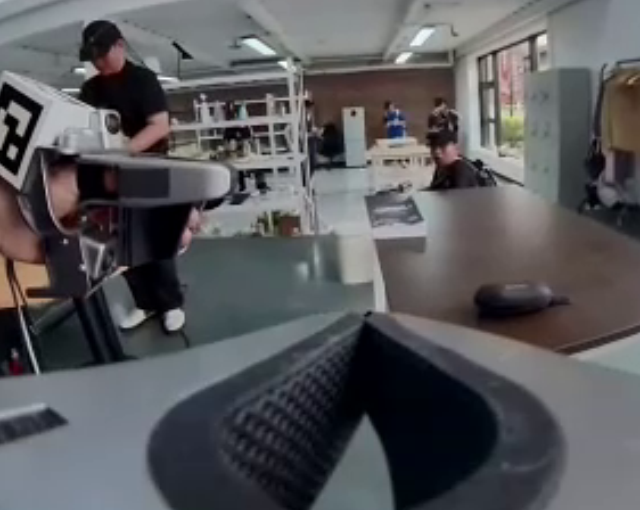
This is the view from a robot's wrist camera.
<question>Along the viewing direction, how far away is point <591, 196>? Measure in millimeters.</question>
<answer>2733</answer>
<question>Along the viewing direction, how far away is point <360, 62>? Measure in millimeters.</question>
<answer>5159</answer>
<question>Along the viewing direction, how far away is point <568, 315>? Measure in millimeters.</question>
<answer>616</answer>
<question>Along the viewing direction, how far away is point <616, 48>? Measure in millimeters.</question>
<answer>2215</answer>
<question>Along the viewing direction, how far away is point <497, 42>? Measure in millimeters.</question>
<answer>4378</answer>
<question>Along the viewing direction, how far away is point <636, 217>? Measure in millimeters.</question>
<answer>2480</answer>
